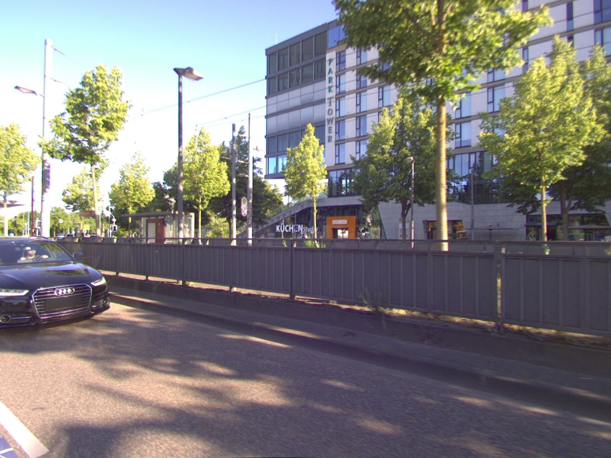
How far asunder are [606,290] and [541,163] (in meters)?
12.3

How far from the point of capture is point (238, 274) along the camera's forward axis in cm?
664

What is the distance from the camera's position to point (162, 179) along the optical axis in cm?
4693

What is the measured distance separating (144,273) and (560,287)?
7.73 metres

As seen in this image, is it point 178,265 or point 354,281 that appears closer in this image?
point 354,281

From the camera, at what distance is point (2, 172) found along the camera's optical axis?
17001mm

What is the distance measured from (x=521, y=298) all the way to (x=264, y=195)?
40121 millimetres

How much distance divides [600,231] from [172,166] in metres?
44.8

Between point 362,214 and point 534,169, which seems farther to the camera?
point 362,214

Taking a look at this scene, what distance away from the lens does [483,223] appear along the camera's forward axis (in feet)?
127

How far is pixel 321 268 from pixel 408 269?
1308 mm

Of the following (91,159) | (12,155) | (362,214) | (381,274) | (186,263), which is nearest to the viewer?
(381,274)

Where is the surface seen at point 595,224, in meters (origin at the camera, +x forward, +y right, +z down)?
(32.18, 22.97, -0.30)

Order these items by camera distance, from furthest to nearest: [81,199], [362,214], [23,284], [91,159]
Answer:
[362,214] → [81,199] → [91,159] → [23,284]

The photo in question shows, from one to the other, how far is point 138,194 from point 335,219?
2452 centimetres

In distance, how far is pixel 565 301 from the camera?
155 inches

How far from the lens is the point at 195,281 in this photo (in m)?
7.34

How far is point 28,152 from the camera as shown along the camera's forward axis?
18.4 m

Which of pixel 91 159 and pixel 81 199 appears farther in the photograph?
pixel 81 199

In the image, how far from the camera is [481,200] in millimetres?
42805

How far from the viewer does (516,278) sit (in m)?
4.12

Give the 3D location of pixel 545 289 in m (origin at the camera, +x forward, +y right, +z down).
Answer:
(4.03, 2.40, 0.59)

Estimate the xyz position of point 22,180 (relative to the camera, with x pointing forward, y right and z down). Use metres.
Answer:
(17.69, -13.87, -2.33)
